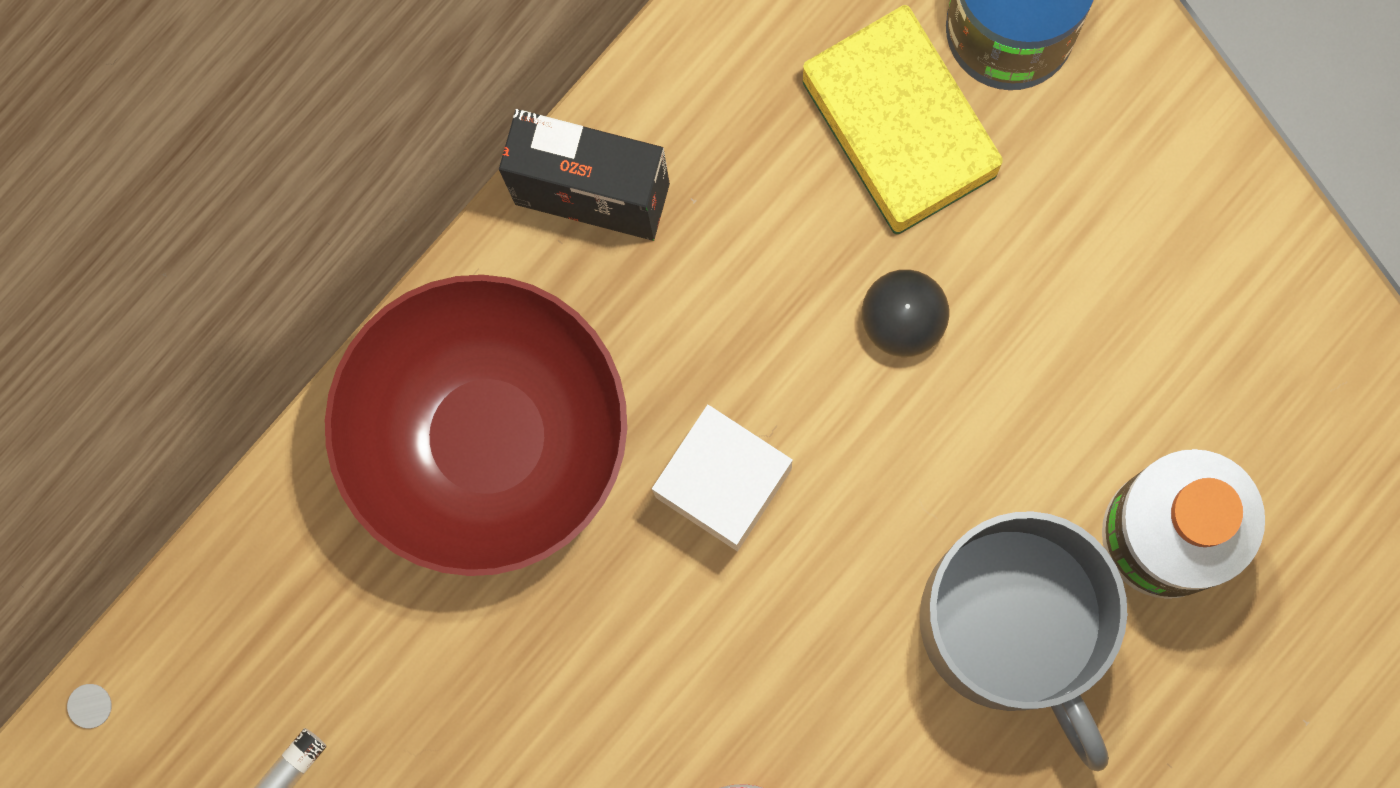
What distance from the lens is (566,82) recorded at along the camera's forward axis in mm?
2240

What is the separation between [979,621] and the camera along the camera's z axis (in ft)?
4.354

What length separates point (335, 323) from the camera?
2219 mm

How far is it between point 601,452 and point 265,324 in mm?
955

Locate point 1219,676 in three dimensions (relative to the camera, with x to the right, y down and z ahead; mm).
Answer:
(252, 137, 1325)

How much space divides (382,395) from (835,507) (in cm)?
22.8

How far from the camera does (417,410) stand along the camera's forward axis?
134.5 centimetres

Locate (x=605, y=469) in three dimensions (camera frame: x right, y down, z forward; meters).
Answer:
(-0.045, 0.036, 1.309)

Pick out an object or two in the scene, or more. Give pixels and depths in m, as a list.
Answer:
- box (585,174): 1.275 m
- mug (1027,620): 1.326 m

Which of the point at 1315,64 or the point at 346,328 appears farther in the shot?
the point at 346,328

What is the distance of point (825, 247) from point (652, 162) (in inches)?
4.81

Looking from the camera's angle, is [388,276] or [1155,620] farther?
[388,276]

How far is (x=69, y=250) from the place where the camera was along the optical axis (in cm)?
223.2

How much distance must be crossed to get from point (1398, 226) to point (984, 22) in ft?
0.783

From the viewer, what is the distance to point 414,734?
1.331m

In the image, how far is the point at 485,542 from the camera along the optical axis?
132.2cm

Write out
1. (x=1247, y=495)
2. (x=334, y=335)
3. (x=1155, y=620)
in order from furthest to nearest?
(x=334, y=335), (x=1155, y=620), (x=1247, y=495)

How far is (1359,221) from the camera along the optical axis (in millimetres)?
1339
